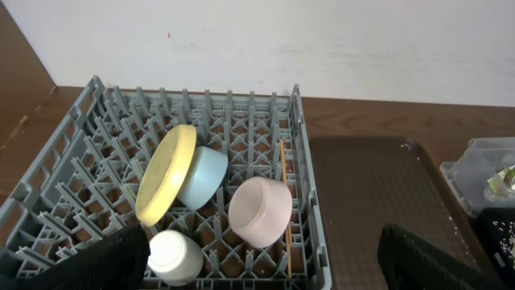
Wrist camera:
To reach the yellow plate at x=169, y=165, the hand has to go left.
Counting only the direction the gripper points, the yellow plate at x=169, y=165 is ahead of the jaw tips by 27 cm.
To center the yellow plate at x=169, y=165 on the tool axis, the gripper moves 14 cm left and 13 cm down.
